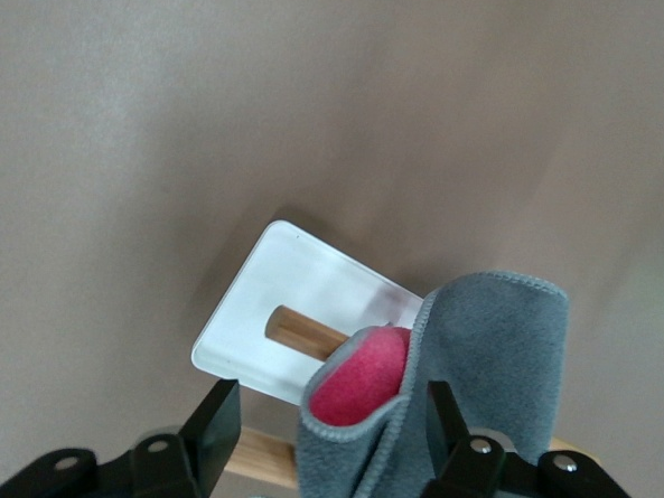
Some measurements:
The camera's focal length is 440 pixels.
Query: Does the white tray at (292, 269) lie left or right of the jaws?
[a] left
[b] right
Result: a
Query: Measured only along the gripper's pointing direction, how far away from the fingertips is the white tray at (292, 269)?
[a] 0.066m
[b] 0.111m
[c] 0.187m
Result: b
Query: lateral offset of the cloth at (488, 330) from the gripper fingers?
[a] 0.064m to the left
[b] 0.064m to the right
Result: b
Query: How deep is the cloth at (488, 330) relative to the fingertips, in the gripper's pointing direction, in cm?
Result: 2.2cm
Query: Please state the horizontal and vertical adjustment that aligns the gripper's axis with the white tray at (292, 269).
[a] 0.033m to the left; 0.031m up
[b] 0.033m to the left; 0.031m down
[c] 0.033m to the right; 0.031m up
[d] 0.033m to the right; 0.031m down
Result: a
